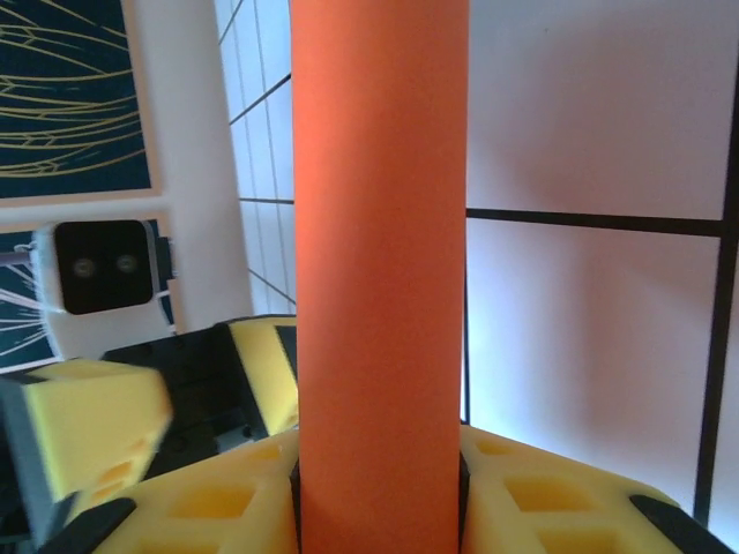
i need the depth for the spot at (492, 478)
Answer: 0.068 meters
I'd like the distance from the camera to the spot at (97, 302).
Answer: 0.201 meters
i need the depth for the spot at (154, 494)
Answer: 0.066 meters
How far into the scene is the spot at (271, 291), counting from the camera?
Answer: 0.546 meters
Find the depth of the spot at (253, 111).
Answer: 0.488 meters
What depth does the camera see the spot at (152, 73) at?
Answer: 0.602 meters
